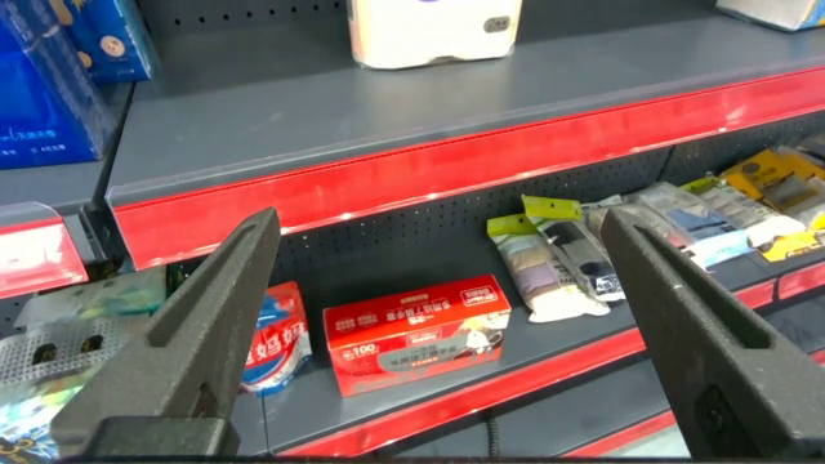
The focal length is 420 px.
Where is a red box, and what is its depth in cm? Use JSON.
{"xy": [410, 335], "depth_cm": 51.9}
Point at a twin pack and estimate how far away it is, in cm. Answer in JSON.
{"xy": [56, 117], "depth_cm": 25.0}
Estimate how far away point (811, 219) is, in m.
0.75
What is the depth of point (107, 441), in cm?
6.2
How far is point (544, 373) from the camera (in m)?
0.63
